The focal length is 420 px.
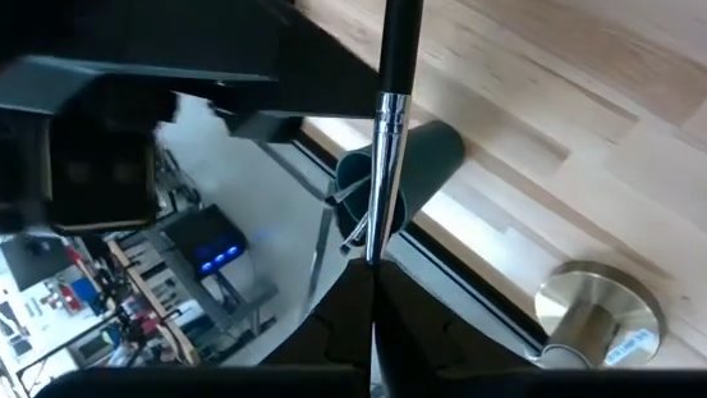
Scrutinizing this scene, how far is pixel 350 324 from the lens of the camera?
0.069 metres

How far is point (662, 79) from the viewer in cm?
26.3

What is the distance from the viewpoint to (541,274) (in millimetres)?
399

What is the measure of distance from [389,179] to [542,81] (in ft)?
0.886

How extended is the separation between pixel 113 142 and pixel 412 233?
37.2 cm

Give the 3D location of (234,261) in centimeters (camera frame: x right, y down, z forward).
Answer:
(-99.7, 52.5, 342.0)

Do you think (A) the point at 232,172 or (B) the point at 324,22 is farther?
(A) the point at 232,172

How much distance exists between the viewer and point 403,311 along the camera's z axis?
0.252 ft

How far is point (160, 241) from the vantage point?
10.510 feet

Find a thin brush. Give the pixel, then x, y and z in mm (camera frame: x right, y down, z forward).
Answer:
(398,40), at (10, -34, 91)

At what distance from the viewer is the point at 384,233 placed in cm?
10.0

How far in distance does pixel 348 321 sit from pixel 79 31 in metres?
0.085

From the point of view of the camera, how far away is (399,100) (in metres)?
0.093

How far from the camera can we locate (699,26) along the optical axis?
240 millimetres

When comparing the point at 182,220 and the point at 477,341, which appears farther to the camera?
the point at 182,220

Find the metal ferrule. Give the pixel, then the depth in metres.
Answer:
[376, 237], 0.100 metres

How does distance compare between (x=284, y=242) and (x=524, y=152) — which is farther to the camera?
(x=284, y=242)

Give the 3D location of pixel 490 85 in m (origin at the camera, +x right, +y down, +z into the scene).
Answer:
(0.113, -0.094, 0.348)

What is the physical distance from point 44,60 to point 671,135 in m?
0.331
